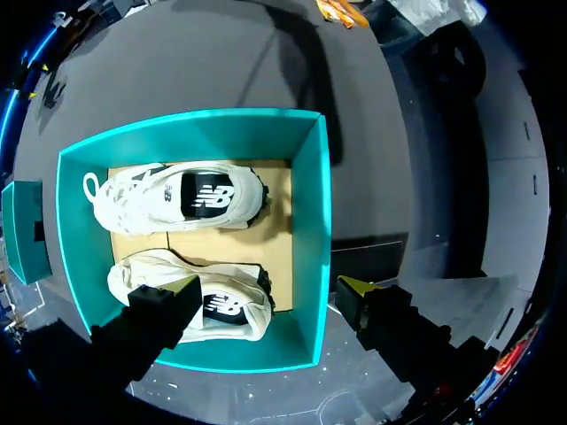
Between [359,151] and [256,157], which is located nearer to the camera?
[256,157]

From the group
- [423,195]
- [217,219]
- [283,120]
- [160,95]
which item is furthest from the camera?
[423,195]

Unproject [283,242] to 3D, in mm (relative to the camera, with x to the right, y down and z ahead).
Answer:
(10, 50, 304)

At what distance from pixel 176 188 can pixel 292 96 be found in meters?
0.26

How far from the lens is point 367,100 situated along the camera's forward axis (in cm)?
31.7

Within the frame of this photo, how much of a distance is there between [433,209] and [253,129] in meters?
1.83

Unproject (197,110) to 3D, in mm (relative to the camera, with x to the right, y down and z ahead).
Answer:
(-141, -180, 276)

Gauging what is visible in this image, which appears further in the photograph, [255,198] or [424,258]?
[424,258]

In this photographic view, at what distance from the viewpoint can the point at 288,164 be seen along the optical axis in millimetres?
296

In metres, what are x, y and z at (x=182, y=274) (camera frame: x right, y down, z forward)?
(-0.133, 0.089, 0.231)

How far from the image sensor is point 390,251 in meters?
0.34

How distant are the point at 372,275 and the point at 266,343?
0.822ft

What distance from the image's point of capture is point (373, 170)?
32.5 cm

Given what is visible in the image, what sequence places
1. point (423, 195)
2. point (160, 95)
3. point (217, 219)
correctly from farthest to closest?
point (423, 195), point (160, 95), point (217, 219)

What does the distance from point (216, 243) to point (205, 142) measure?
15.8 cm

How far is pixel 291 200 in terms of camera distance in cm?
30.1

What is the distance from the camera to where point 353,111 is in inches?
12.33

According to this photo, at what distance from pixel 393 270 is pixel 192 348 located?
417 millimetres

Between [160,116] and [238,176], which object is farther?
[160,116]

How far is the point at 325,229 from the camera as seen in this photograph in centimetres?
17.2

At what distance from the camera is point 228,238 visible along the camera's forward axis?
0.29 meters

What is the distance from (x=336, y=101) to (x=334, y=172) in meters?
0.15

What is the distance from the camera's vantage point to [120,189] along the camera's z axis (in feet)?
0.62
